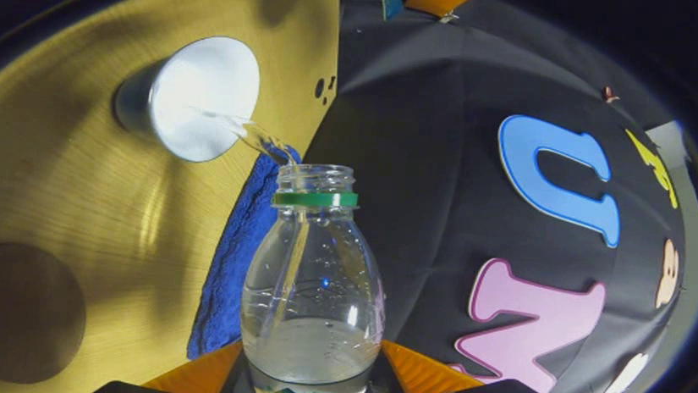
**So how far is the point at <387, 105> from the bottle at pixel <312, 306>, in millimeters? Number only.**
566

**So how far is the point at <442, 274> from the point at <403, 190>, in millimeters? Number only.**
194

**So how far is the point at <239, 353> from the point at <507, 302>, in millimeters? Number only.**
461

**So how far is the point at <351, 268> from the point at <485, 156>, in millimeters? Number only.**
505

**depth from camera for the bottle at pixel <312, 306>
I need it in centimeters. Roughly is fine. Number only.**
9

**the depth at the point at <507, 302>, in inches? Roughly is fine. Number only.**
14

